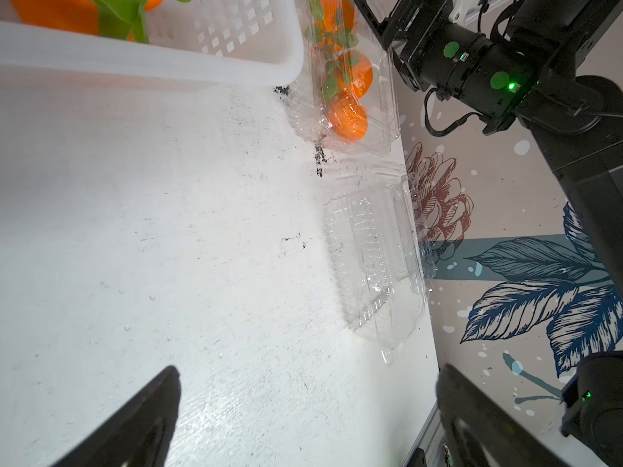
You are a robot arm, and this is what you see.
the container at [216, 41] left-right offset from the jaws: 7.9 centimetres to the left
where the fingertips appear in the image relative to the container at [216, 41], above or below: below
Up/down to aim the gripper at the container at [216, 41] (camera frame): up
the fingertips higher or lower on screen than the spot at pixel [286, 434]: higher
